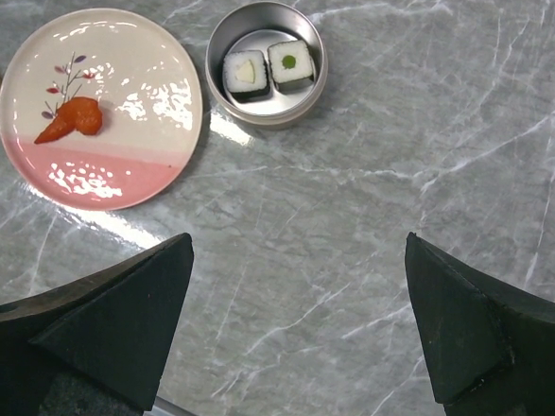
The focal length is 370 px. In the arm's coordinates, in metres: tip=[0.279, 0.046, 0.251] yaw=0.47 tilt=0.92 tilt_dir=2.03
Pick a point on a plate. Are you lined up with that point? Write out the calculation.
Plate: pixel (108, 55)
Spot straight below the gripper: (303, 225)
Error right in the picture ≈ -0.205 m
Error up in the picture ≈ 0.178 m
Picture right, in the arm's axes = (cos(yaw), sin(yaw)) = (cos(0.47), sin(0.47)) = (0.892, 0.453)
Picture up, in the arm's axes = (-sin(yaw), cos(yaw)) = (-0.453, 0.892)
Move = error right * picture right + error up * picture up = -0.205 * (0.892, 0.453) + 0.178 * (-0.453, 0.892) = (-0.263, 0.066) m
Target = tip + move = (0.279, 0.046) + (-0.263, 0.066) = (0.016, 0.112) m
Length of the move = sqrt((-0.263)^2 + 0.066^2) = 0.271 m
Lined up (within 0.02 m)? 0.271 >= 0.02, so no
